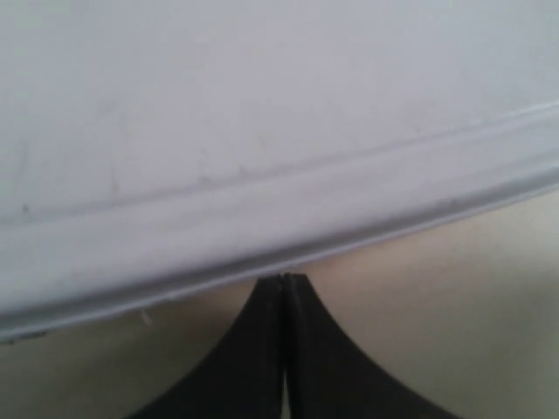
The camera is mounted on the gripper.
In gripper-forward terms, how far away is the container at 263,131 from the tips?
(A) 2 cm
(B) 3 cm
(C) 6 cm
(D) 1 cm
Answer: C
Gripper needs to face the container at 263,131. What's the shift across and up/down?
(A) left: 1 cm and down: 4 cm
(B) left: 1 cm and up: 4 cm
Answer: B
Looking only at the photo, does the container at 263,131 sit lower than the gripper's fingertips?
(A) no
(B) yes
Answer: A
